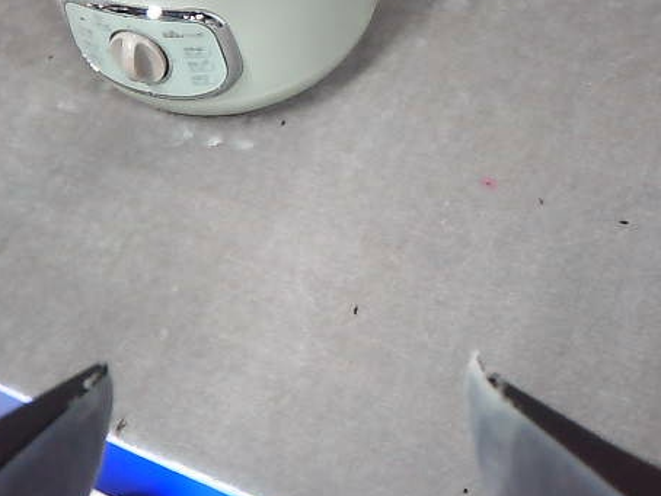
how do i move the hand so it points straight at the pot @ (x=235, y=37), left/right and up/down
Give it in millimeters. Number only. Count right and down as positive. [-40, -50]
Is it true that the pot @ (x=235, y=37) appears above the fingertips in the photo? yes
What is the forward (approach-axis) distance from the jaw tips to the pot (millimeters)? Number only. 318
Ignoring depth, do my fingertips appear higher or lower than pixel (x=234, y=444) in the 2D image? higher
